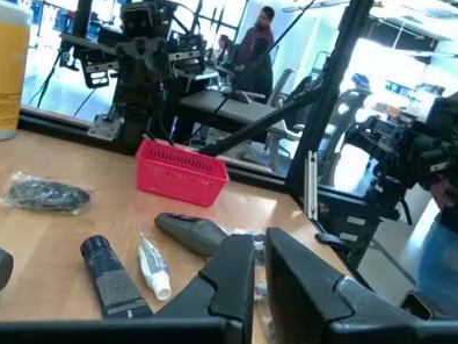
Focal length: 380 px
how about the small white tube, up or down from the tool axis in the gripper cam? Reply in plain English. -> It's down.
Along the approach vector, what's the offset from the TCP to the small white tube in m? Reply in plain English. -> Approx. 0.237 m.
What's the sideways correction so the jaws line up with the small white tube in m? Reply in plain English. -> Looks like 0.082 m left.
